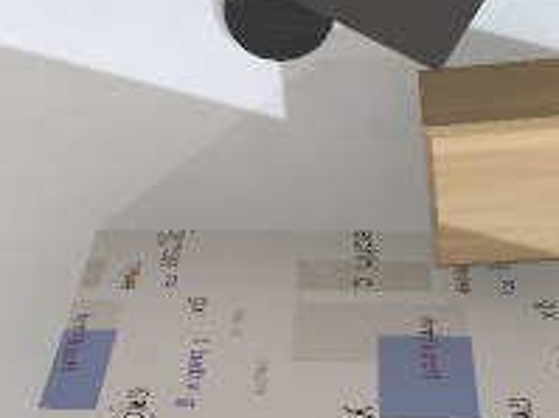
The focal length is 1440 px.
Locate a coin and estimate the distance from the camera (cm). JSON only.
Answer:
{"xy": [271, 21], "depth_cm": 25.5}

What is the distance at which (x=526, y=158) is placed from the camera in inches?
9.39

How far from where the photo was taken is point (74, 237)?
0.922 ft

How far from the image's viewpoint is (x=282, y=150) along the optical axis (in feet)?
0.884

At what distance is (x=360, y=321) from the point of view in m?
0.248

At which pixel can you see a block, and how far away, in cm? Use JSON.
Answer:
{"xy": [509, 164], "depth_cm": 23.9}
